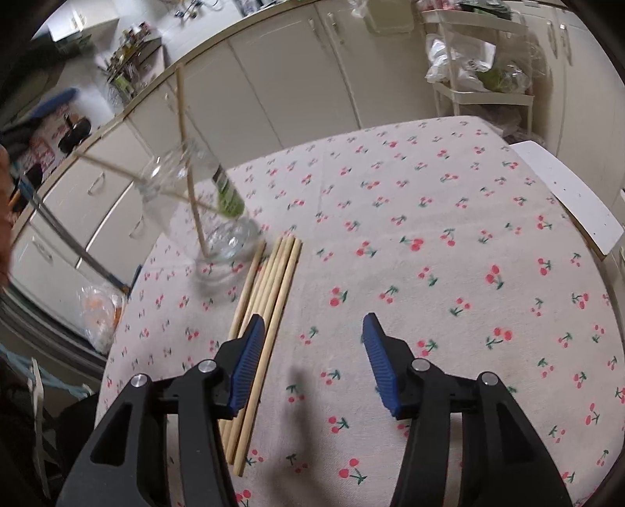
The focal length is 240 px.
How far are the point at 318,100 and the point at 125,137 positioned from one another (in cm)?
104.5

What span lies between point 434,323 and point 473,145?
215 mm

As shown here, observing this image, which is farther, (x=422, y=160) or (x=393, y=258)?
(x=422, y=160)

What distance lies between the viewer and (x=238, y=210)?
0.693 feet

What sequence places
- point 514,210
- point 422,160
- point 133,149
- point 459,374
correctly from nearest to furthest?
point 459,374 < point 514,210 < point 422,160 < point 133,149

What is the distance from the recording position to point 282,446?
4.48 inches

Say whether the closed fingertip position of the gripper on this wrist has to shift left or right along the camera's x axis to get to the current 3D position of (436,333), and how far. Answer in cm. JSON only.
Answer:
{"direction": "right", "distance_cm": 7.2}

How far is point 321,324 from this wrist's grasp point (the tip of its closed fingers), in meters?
0.03

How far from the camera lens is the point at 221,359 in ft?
0.28

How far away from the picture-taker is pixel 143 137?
0.97 meters

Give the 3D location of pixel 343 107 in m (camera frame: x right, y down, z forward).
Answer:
(0.119, -0.642, 0.849)

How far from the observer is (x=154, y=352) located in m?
0.19

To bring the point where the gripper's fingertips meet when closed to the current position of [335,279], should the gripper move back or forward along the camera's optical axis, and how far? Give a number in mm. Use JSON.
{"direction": "forward", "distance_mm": 47}

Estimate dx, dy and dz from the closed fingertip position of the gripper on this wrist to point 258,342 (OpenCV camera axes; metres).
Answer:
(-0.028, 0.002, -0.023)

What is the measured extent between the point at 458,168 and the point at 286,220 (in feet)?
0.60

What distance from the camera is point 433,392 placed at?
62 mm

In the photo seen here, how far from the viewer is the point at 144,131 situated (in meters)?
0.94

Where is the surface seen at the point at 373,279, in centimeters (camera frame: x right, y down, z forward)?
(4.1, 1.3, 16.5)

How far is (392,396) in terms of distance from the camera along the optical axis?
0.07 metres

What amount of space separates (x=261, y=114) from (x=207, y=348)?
1.04 m

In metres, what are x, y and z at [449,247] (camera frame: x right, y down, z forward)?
(0.099, -0.010, 0.156)

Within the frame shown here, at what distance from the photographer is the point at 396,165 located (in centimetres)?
22.9

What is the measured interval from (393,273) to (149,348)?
243 mm

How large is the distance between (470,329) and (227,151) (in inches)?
49.63

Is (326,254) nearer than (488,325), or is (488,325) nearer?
(488,325)

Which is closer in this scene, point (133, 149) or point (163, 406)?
point (163, 406)

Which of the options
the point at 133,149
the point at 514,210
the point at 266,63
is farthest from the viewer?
the point at 133,149
